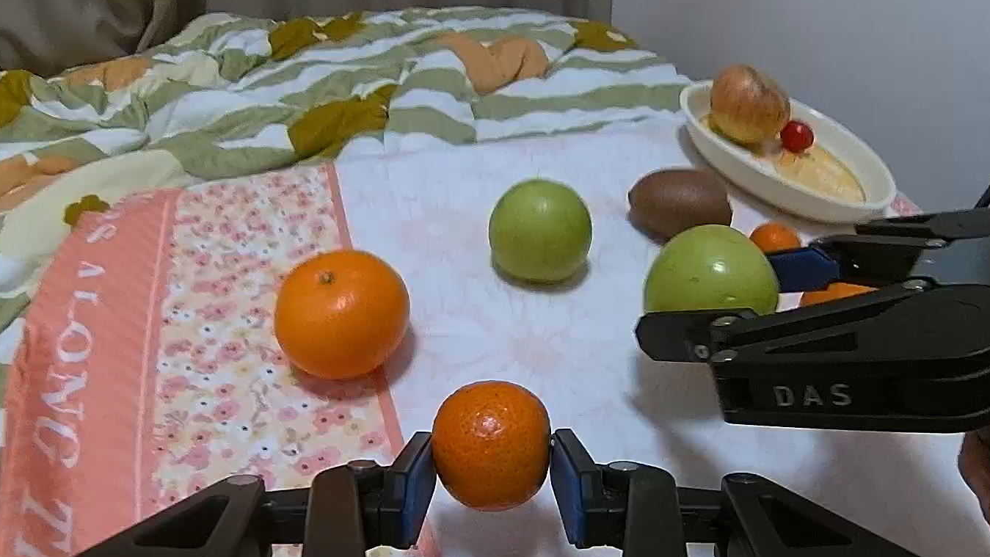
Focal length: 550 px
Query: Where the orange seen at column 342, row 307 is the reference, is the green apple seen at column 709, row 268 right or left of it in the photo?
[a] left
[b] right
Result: b
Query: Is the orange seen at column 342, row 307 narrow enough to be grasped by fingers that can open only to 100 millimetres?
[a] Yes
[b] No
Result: a
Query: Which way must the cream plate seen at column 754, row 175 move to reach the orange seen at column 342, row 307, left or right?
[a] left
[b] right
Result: a
